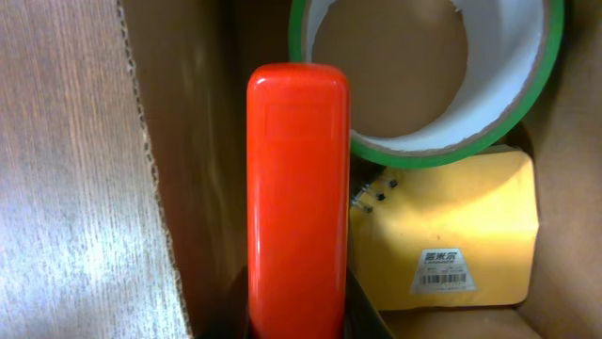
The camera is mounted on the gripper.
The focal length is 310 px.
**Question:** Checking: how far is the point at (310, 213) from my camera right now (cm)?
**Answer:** 6.1 cm

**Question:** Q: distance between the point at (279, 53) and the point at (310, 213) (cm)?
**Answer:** 11.4 cm

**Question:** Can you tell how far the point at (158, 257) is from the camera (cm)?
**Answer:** 17.9 cm

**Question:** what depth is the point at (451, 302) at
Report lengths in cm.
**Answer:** 15.5 cm

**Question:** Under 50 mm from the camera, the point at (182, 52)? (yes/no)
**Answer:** No

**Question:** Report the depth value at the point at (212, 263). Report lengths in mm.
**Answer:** 86 mm

